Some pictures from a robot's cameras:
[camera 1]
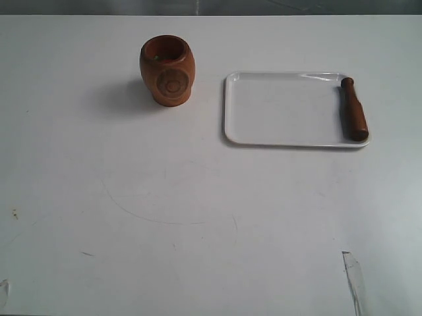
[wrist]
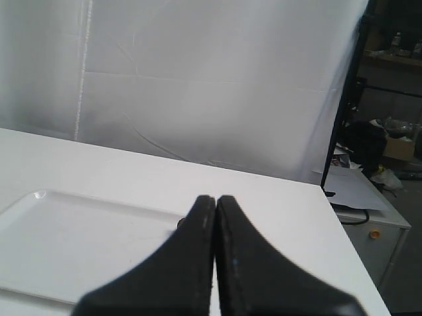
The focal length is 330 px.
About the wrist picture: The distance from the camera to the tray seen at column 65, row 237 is 44.2 centimetres.
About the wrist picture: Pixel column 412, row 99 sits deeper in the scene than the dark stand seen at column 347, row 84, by 261.4 centimetres.
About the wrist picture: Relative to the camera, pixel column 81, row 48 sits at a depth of 74.4 centimetres.
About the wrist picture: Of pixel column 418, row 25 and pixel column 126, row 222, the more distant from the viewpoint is pixel column 418, row 25.
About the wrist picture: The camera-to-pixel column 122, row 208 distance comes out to 52.4 centimetres.
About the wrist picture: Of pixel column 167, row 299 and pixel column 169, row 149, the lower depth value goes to pixel column 167, row 299.
